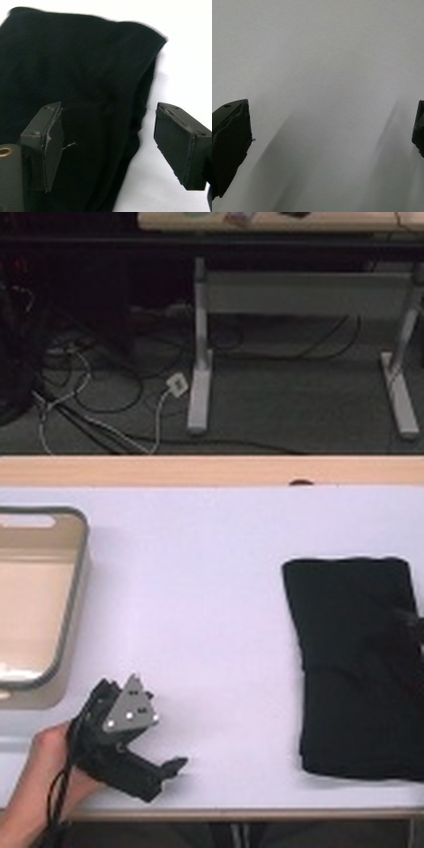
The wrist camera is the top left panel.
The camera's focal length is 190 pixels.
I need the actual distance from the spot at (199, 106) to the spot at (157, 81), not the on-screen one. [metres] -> 0.043 m
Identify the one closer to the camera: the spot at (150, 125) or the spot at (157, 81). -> The spot at (150, 125)
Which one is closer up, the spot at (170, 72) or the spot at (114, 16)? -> The spot at (170, 72)
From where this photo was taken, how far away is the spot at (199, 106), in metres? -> 0.175 m
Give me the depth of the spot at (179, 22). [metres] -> 0.228 m
